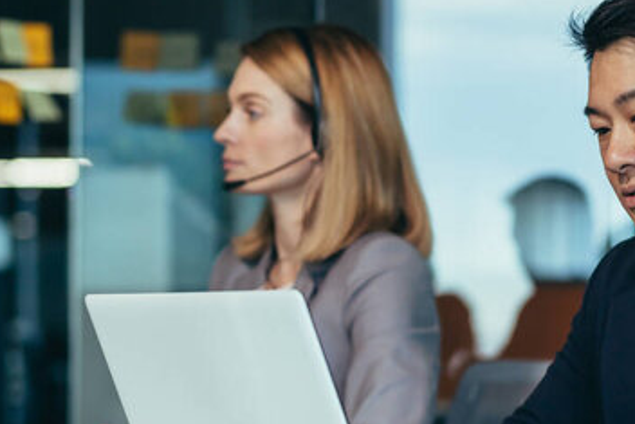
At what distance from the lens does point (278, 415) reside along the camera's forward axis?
1.40 metres

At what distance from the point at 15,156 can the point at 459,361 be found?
157 centimetres

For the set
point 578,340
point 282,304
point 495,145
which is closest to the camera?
point 282,304

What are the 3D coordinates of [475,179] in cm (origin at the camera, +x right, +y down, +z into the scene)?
(49, -10, 442)

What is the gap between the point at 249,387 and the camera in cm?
143

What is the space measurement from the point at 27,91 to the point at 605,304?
302 centimetres

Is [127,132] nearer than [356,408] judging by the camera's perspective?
No

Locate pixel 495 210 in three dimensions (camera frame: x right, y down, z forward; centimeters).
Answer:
(55, -1, 440)

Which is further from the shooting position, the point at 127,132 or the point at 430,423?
the point at 127,132

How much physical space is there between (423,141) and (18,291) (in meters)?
1.39

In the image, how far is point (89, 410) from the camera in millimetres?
4659

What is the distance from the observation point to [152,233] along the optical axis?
463cm

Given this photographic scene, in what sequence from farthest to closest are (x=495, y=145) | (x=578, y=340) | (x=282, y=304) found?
1. (x=495, y=145)
2. (x=578, y=340)
3. (x=282, y=304)

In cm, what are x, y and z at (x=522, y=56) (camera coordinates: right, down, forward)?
(63, -48, 436)

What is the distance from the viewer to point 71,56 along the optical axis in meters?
4.66

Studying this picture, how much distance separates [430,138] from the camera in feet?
14.7

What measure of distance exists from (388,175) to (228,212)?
6.51 feet

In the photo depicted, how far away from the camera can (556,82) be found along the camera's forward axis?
4.31 meters

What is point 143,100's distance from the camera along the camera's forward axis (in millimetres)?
4647

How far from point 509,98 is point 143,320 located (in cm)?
299

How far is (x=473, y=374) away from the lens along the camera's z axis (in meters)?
2.42

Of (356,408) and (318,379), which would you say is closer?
(318,379)

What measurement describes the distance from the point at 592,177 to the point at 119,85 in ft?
5.10
